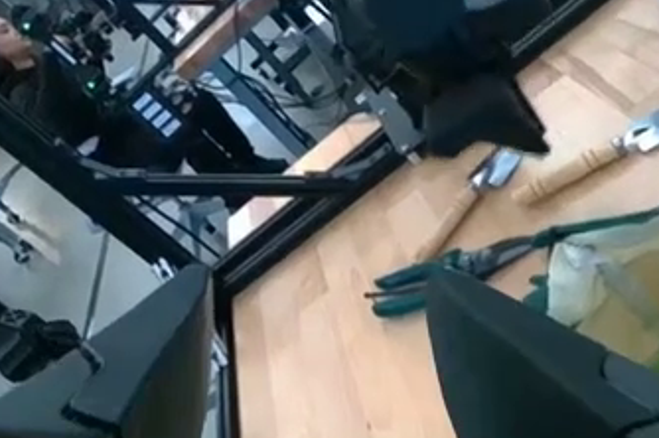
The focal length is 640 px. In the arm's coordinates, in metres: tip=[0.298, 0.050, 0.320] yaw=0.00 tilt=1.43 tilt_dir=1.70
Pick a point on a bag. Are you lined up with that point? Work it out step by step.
Bag: at (618, 287)
Going straight down, the gripper lands: below the picture
Gap right in the picture ≈ 0.027 m
Gap up in the picture ≈ 0.161 m
Picture right, in the arm's axes = (cos(yaw), sin(yaw)) = (cos(0.00), sin(0.00)) = (1.000, 0.000)
Picture up, in the arm's axes = (-sin(yaw), cos(yaw)) = (0.000, 1.000)
Move = gap right × picture right + gap up × picture up = 0.027 × (1.000, 0.000) + 0.161 × (0.000, 1.000) = (0.027, 0.161) m
Target = tip + move = (0.298, 0.050) + (0.027, 0.161) = (0.325, 0.211) m
Length of the move = √(0.027² + 0.161²) = 0.163 m
Lined up (within 0.02 m)? 0.163 ≥ 0.02, so no
